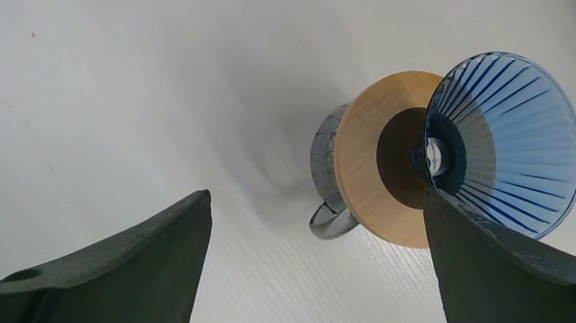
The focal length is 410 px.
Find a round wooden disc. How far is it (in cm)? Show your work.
Position in the image: (382, 189)
Edges: (378, 235), (390, 76)
Apparent size = sqrt((390 - 378)^2 + (235 - 76)^2) = 159 px
Actual size ≈ 10.7 cm
Distance = focal length * actual size / apparent size = 410 * 10.7 / 159 = 27.6 cm
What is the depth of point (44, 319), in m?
0.060
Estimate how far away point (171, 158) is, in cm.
32.6
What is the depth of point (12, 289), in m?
0.061
